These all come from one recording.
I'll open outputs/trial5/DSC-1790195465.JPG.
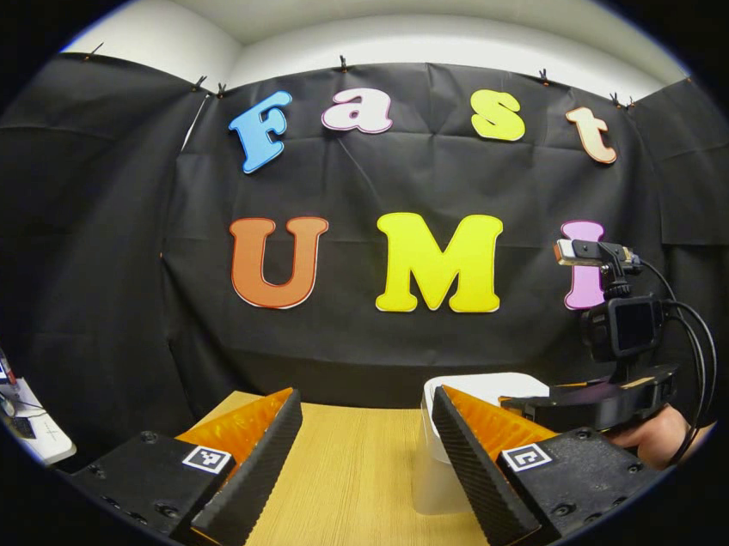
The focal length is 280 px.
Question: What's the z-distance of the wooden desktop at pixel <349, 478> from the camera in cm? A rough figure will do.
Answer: 38 centimetres

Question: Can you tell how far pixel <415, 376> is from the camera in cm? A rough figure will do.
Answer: 66 centimetres

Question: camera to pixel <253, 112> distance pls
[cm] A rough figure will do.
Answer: 68 centimetres

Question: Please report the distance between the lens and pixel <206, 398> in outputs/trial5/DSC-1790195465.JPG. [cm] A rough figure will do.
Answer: 67 centimetres

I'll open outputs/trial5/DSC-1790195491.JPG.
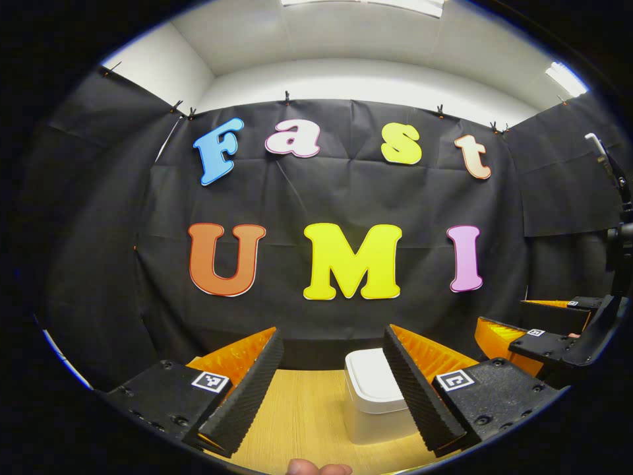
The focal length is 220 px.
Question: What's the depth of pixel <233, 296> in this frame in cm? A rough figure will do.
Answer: 61 centimetres

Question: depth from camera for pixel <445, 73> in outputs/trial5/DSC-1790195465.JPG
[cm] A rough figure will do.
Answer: 66 centimetres

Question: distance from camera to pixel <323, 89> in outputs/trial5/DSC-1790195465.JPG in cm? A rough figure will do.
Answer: 70 centimetres

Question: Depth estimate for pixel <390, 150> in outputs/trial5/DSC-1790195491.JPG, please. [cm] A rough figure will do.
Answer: 73 centimetres

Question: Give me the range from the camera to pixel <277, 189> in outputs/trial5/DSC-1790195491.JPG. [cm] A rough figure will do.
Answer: 69 centimetres

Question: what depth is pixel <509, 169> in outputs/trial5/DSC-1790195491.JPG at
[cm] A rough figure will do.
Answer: 66 centimetres

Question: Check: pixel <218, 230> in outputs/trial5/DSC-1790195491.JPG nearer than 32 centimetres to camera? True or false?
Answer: False

